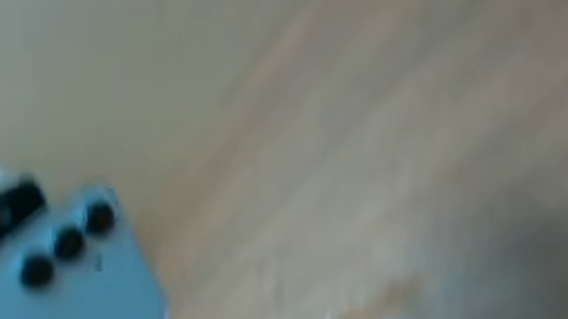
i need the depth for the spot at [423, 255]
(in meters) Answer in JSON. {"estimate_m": 0.336}
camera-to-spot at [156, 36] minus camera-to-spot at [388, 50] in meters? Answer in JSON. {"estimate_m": 0.265}
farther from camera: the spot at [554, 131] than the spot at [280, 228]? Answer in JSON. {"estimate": false}
